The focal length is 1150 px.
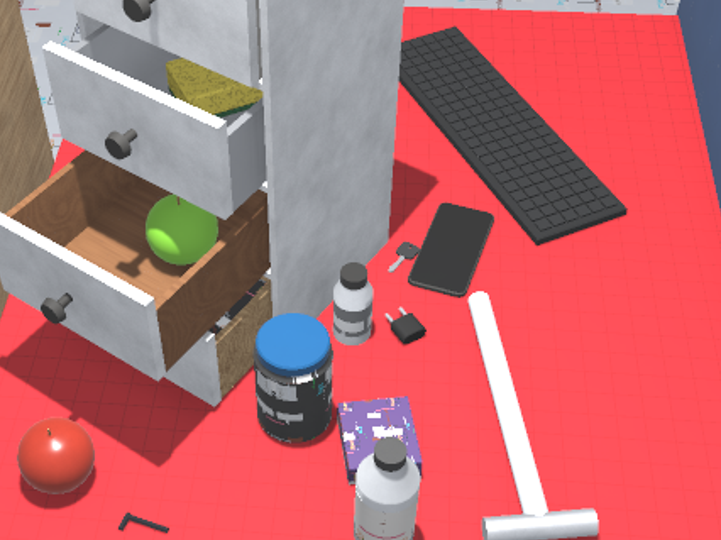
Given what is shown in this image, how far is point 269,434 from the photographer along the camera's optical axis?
122.2cm

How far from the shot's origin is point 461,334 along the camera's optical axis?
4.392 feet

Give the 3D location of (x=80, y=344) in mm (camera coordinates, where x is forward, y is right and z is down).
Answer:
(1311, -325, 86)

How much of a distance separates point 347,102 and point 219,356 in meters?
0.29

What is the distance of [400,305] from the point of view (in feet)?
4.49

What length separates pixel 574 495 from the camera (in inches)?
46.96

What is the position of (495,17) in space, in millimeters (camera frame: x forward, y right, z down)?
(1776, 201, -379)

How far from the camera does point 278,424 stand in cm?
119.8

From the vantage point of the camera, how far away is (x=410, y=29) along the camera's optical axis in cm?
175.2

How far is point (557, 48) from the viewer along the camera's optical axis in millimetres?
1725

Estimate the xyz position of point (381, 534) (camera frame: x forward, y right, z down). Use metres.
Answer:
(1.098, 0.021, 0.254)

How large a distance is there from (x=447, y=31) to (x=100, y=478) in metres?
0.88

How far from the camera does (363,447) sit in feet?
3.90

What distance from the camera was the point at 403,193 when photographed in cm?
150.1
